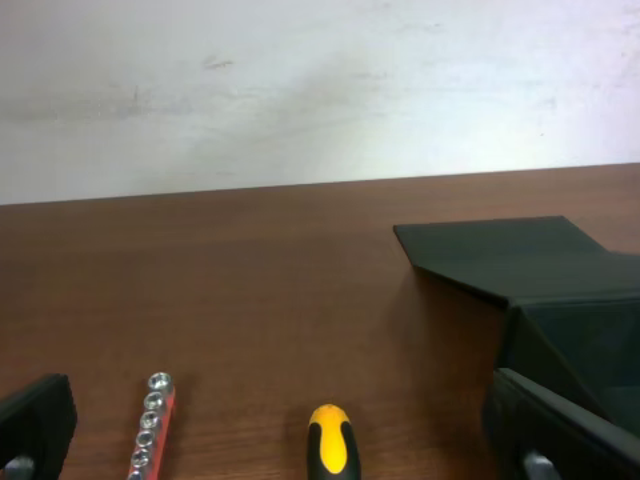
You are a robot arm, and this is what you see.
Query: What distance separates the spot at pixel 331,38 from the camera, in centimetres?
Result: 52.9 cm
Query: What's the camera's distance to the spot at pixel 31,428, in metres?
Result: 0.075 m
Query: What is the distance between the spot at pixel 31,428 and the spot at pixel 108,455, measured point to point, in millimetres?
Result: 221 mm
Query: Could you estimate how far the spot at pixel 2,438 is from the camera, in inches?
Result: 2.6 in
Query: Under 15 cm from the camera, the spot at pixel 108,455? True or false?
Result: false
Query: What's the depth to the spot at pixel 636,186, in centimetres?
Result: 61.2 cm
